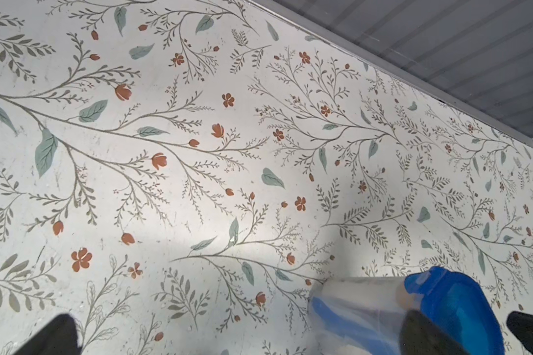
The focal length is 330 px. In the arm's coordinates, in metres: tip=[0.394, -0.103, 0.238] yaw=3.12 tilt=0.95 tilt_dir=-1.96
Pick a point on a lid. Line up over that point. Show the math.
Lid: at (456, 305)
Where the gripper would land: (117, 300)
Gap right in the picture ≈ 0.211 m
Gap up in the picture ≈ -0.002 m
Picture right, in the arm's axes = (cos(yaw), sin(yaw)) = (cos(3.12), sin(3.12)) = (-1.000, 0.022)
Picture up, in the arm's axes = (-sin(yaw), cos(yaw)) = (-0.022, -1.000)
Move = gap right × picture right + gap up × picture up = 0.211 × (-1.000, 0.022) + (-0.002) × (-0.022, -1.000) = (-0.211, 0.007) m
Goal = tip + move = (0.394, -0.103) + (-0.211, 0.007) = (0.183, -0.096) m
Length of the move = √((-0.211)² + 0.007²) = 0.211 m
Lined up already (within 0.02 m)? 0.211 ≥ 0.02, so no
